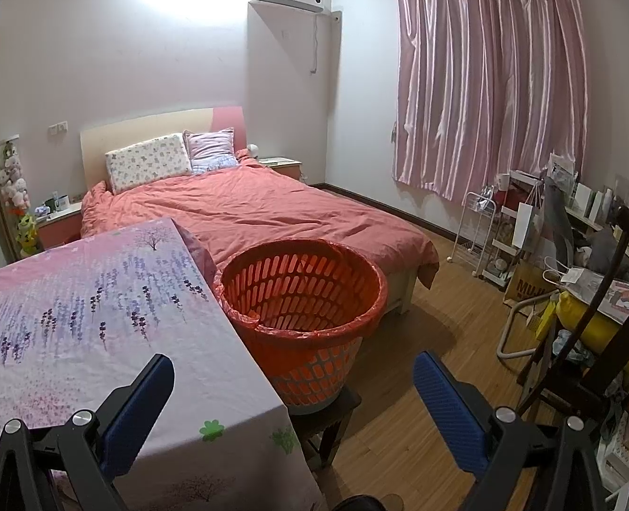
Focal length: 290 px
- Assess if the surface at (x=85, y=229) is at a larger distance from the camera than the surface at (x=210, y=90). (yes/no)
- no
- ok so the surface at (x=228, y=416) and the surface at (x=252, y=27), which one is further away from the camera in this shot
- the surface at (x=252, y=27)
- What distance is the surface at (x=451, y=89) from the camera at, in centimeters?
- 188 centimeters
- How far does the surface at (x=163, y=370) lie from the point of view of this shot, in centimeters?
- 9 centimeters
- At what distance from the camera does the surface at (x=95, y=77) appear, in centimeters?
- 148 centimeters
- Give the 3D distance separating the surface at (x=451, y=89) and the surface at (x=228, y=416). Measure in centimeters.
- 253 centimeters
